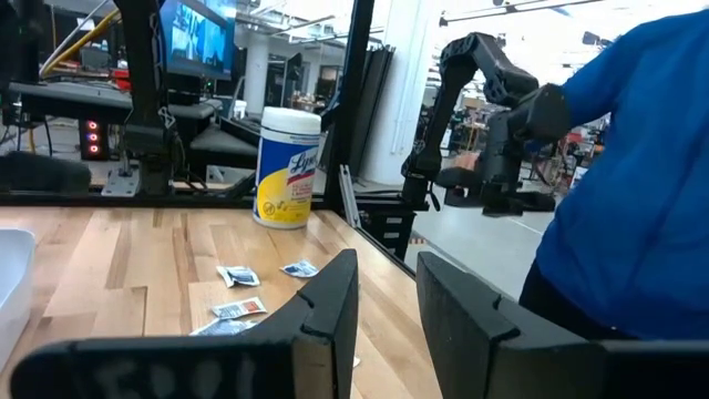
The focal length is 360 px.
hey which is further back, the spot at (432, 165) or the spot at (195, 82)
the spot at (195, 82)

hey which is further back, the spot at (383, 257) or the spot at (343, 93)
the spot at (343, 93)

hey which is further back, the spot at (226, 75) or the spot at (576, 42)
the spot at (576, 42)

